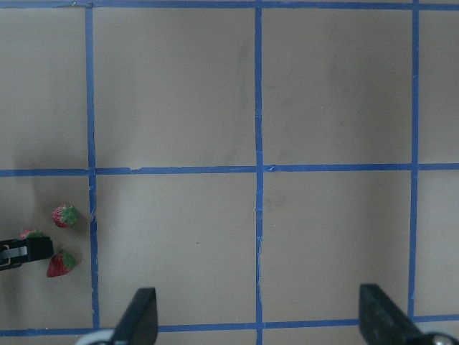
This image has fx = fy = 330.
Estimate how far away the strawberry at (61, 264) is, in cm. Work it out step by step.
Real size ≈ 3.2 cm
Edge pixels: (61, 252), (61, 275)
Size in pixels = 275 − 252 = 23 px
Depth = focal length × real size / size in pixels = 330 × 3.2 / 23 = 45.9 cm
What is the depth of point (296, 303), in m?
0.508
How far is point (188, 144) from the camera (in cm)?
48.8
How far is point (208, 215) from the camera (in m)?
0.494
